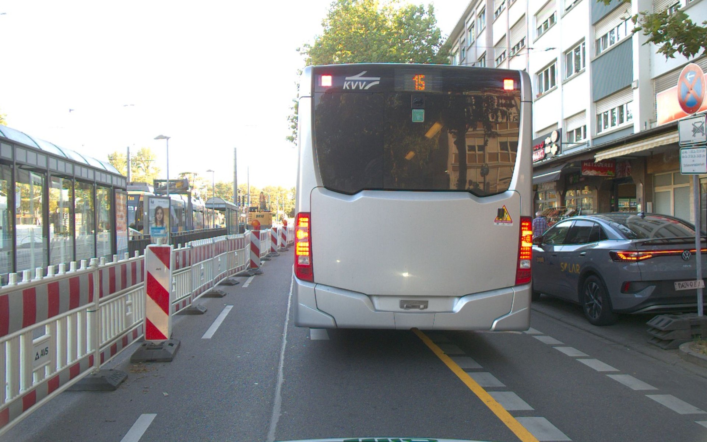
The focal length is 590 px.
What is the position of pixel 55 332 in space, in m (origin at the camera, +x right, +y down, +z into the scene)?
(-2.31, 0.83, 4.52)

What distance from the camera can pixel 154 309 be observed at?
6676mm

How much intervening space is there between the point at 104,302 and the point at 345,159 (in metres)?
2.78

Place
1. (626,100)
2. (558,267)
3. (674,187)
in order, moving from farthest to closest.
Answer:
(626,100) > (674,187) > (558,267)

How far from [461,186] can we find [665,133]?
1065 cm

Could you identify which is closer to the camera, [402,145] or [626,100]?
[402,145]

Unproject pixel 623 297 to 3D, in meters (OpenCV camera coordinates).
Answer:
(3.70, 1.06, 8.32)

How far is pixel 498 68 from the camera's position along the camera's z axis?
20.2ft

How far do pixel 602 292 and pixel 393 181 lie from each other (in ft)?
14.5

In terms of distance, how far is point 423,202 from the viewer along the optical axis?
6067 millimetres

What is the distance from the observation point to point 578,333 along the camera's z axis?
841 centimetres

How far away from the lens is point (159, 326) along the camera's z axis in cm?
668

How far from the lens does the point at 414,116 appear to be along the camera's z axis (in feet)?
19.8

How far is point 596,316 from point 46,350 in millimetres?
7421

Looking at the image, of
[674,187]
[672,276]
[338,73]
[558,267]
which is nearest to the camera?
[338,73]

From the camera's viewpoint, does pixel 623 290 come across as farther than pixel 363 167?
Yes

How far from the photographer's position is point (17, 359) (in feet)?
13.0

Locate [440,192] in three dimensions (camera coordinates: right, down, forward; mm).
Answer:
(828, -238, 6057)

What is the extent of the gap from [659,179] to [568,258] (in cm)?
1125

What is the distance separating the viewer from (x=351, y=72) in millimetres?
6041

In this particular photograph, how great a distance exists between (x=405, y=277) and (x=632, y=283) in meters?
3.67

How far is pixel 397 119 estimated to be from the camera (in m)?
6.07

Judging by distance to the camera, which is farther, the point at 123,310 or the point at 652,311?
the point at 652,311
